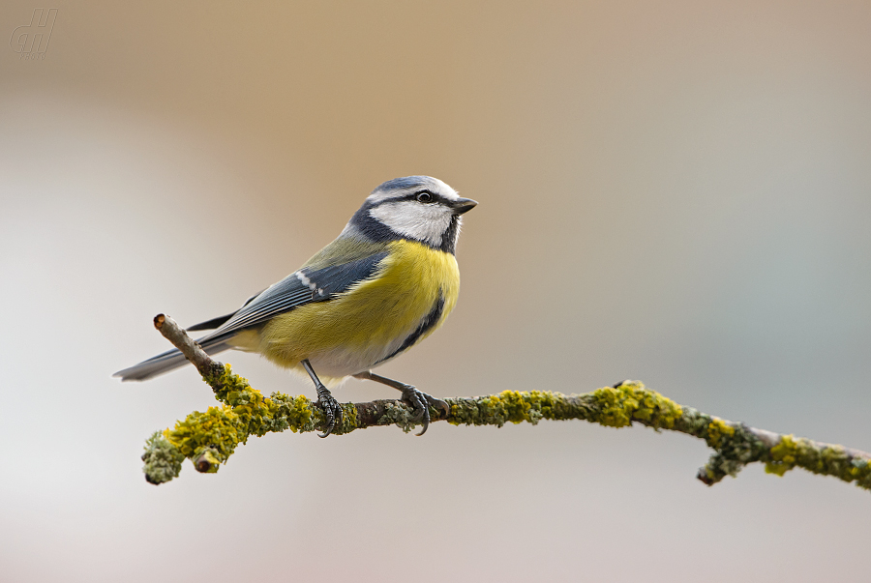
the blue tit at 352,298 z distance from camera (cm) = 22.4
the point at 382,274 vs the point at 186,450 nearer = point at 186,450
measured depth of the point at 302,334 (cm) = 22.5
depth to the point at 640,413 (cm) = 17.4
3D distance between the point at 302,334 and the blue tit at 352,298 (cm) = 1.6
